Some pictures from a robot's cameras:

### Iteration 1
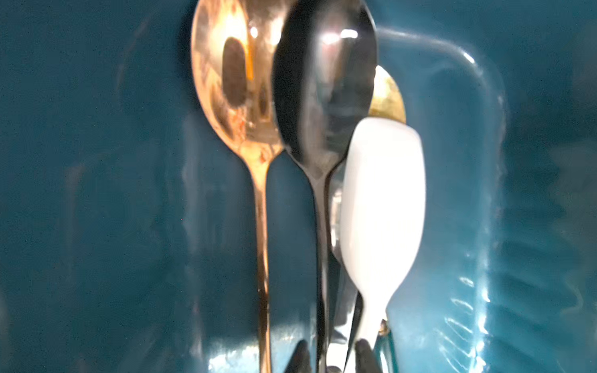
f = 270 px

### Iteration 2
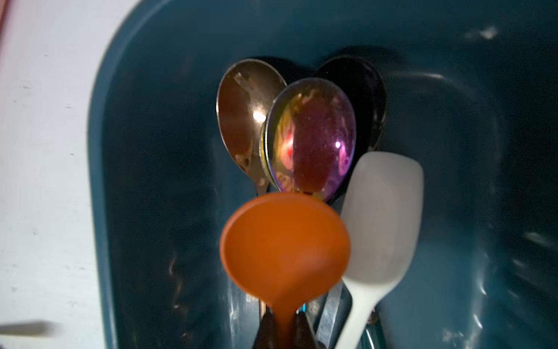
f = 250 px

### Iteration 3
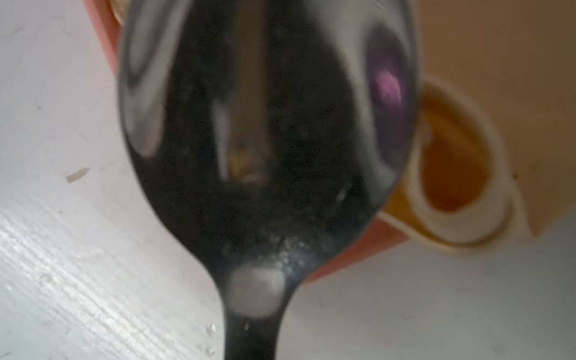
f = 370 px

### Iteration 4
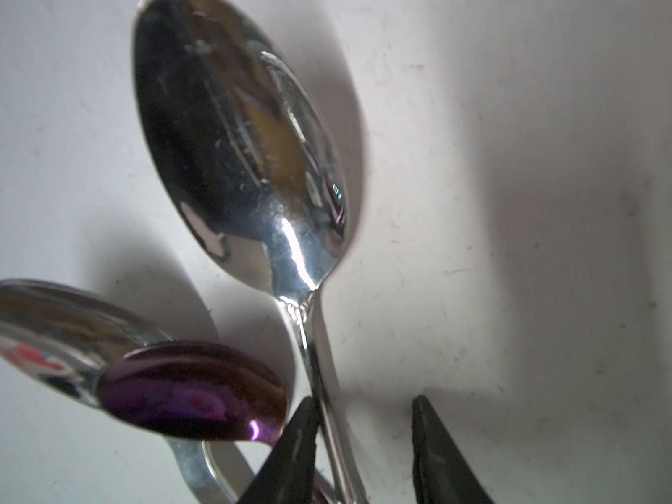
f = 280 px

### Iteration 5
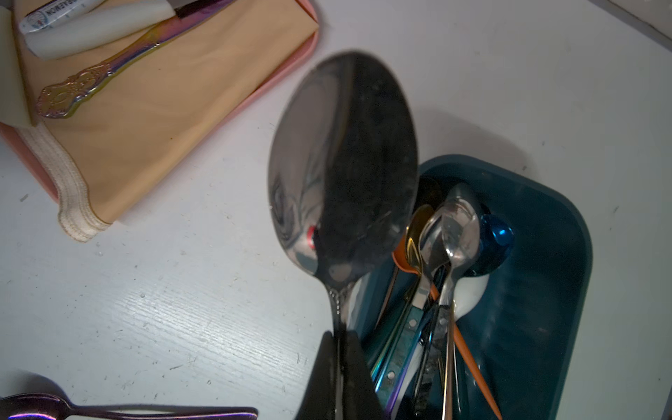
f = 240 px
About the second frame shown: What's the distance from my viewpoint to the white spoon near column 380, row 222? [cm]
10.0 centimeters
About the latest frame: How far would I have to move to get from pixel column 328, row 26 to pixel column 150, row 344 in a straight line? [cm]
31.4 centimeters
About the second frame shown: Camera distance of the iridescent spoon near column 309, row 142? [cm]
9.5 centimeters
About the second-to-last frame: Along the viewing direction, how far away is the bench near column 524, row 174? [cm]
7.4 centimeters
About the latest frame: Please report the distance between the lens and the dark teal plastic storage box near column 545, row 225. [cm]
20.2 centimeters
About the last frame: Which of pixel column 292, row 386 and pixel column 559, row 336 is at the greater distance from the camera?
pixel column 292, row 386
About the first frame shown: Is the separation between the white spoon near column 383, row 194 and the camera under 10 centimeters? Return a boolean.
true
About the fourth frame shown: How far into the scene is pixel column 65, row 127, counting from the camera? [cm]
8.0 centimeters
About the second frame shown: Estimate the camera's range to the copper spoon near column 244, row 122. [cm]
11.1 centimeters
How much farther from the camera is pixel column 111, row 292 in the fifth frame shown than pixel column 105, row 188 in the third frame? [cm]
9.0 centimeters
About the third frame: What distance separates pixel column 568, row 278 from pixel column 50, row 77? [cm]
19.6 centimeters
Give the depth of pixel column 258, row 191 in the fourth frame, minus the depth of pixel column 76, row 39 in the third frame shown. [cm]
-3.6 centimeters
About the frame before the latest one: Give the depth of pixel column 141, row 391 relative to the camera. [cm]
7.3 centimeters
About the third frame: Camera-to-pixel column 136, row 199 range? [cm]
11.6 centimeters
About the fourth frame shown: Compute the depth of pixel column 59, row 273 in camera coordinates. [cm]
9.0 centimeters
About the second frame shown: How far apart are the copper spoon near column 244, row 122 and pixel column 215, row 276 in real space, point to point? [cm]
8.5 centimeters
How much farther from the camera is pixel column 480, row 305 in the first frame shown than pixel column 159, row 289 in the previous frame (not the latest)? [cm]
3.4 centimeters
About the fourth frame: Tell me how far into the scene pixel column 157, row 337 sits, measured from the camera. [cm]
8.1 centimeters
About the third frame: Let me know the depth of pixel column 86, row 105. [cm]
10.9 centimeters
